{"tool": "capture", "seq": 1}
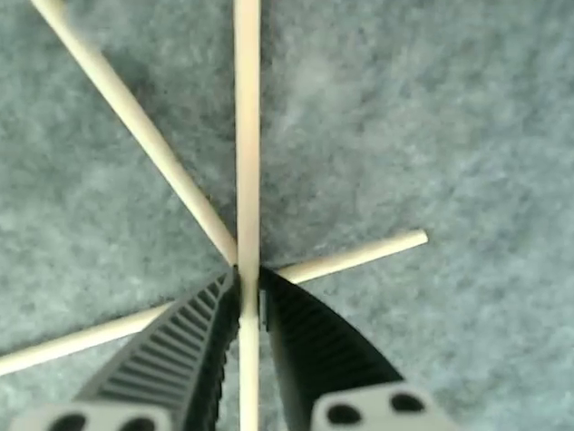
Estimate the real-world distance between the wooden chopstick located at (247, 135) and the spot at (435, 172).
Approx. 55 millimeters

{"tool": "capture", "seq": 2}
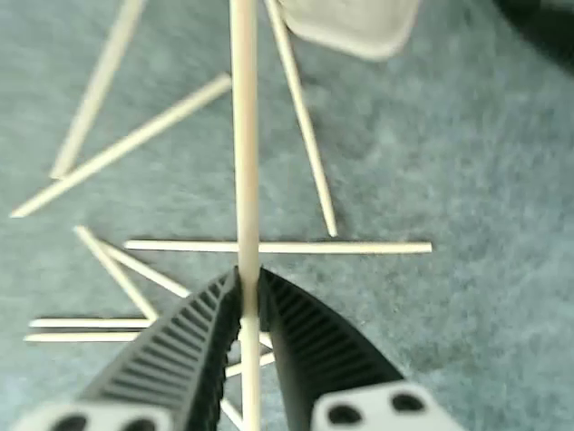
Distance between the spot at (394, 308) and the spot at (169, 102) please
Approx. 185 millimeters

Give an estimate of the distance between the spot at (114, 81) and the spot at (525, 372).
Approx. 299 millimeters

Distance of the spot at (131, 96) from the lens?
Approx. 263 millimeters

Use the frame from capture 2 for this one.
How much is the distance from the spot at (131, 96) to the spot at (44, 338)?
Approx. 198 millimeters

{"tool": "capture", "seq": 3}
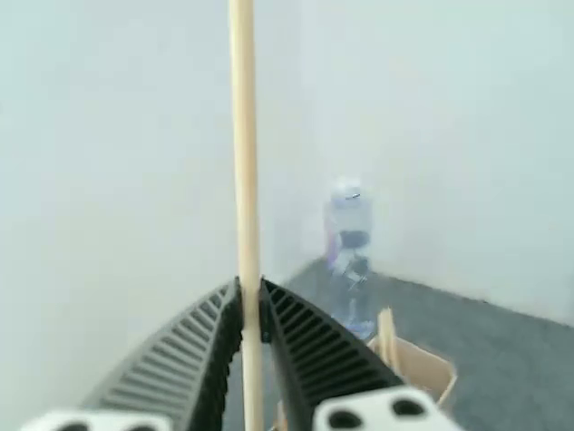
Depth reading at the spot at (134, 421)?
Approx. 70 millimeters

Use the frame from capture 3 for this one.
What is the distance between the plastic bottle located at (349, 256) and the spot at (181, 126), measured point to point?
Approx. 297 millimeters

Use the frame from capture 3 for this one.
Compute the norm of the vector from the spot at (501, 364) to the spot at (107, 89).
Approx. 572 millimeters

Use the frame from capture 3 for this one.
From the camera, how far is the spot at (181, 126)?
Approx. 573 millimeters

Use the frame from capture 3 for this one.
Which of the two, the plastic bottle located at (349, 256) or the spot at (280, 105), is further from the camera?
The spot at (280, 105)

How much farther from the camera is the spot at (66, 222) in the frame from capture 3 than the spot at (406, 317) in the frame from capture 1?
343 millimeters

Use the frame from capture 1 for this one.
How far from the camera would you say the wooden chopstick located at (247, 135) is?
Approx. 116 millimeters

